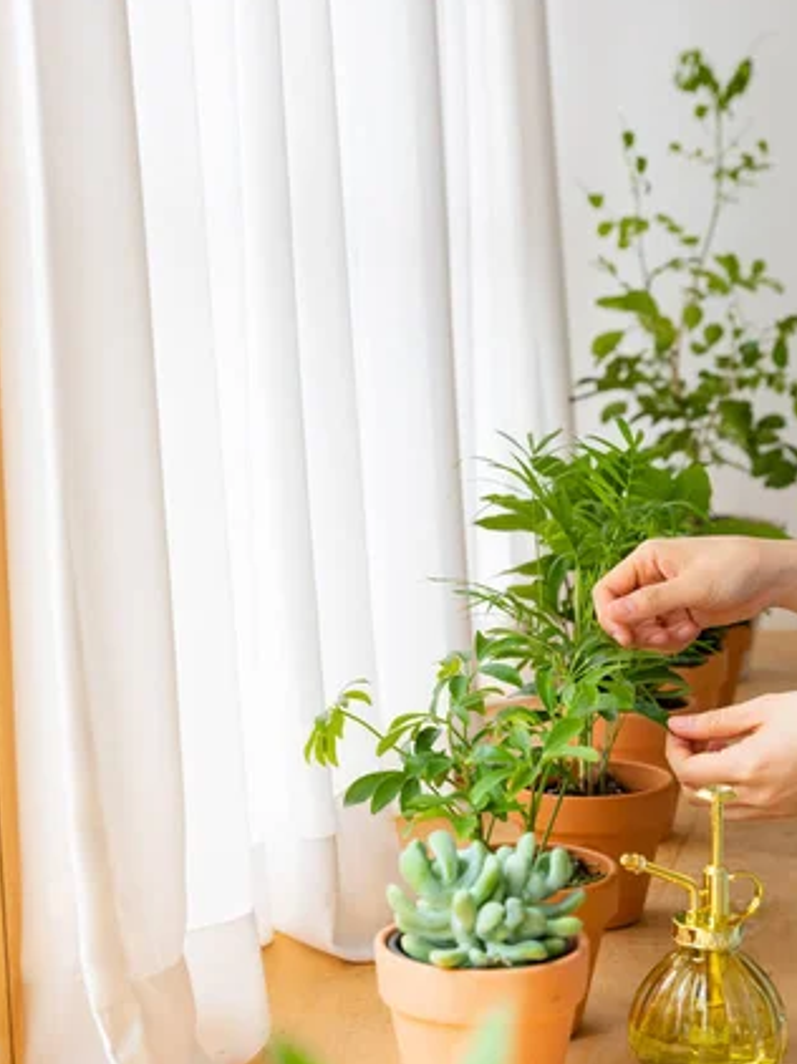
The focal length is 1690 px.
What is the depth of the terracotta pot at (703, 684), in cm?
205.9
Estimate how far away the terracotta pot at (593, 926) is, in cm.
124.5
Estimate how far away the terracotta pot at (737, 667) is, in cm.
233.8
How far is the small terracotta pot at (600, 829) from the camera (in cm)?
144.8
